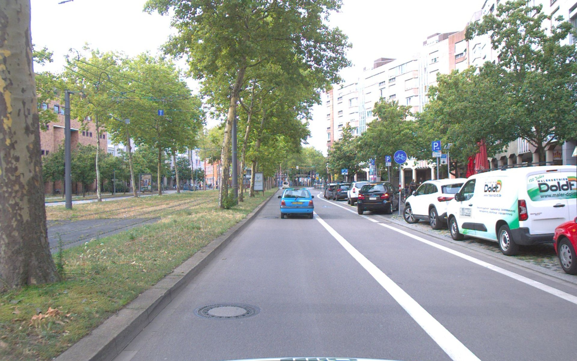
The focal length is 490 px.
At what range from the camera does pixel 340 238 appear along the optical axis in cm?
1389

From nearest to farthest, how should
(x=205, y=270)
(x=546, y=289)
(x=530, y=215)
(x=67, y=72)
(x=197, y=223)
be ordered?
(x=546, y=289) < (x=205, y=270) < (x=530, y=215) < (x=197, y=223) < (x=67, y=72)

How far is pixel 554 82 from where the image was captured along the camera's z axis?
64.8ft

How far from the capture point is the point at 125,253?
30.9 feet

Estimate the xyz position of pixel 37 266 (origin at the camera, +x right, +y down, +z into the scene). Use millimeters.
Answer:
(-3025, 1000, 5727)

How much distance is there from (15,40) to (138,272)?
3395 millimetres

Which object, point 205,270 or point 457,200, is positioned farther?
point 457,200

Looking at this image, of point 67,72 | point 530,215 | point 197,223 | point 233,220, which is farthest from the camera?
point 67,72

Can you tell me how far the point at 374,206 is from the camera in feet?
80.9

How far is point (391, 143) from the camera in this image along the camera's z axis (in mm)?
36863

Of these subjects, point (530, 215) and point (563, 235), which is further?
point (530, 215)

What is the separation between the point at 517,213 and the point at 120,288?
8.00 metres

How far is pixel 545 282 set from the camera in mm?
7500

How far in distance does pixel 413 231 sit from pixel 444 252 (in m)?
5.05

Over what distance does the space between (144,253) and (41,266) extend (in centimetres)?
362

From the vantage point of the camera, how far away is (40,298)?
536cm

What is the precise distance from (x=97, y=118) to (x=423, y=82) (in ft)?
170

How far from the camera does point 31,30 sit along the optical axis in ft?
18.9

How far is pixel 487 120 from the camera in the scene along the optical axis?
21.9m

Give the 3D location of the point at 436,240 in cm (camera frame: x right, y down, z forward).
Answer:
(399, 167, 1354)

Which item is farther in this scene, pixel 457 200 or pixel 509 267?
pixel 457 200

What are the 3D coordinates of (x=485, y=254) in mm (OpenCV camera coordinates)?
(4234, 1605, 10696)

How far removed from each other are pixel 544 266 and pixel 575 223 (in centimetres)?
114
